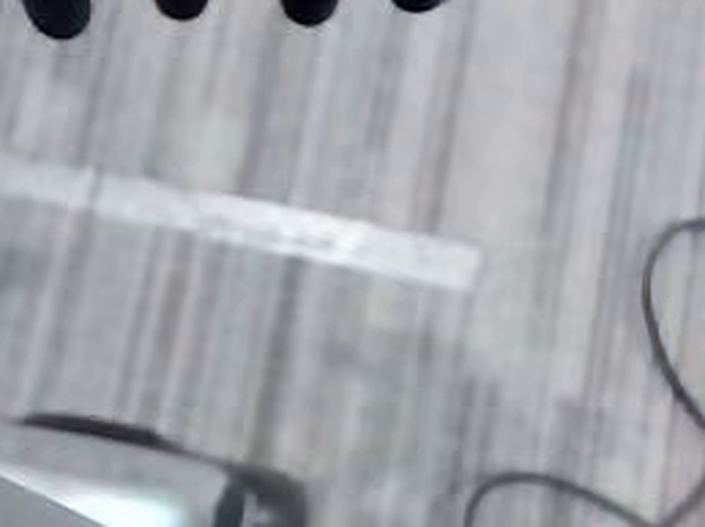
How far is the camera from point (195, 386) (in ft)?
1.62

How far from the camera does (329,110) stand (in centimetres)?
53.8

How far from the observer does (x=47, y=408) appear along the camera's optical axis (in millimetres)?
470

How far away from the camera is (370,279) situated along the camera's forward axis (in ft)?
1.74

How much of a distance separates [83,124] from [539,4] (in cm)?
31.7

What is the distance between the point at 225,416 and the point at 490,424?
16.1cm

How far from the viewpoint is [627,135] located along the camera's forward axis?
1.881ft

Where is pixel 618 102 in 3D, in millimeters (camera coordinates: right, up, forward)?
(172, 108, 577)

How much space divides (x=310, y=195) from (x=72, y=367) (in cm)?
18.2

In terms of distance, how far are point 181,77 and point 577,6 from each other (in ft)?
0.90

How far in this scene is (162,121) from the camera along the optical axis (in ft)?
1.67

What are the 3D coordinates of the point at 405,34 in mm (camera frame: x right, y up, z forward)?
(34, 154, 557)

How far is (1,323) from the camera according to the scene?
0.47m

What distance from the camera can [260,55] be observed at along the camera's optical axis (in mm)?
530

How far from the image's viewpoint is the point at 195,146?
0.51m

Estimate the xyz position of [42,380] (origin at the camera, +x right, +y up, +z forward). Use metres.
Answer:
(-0.183, -0.069, 0.471)
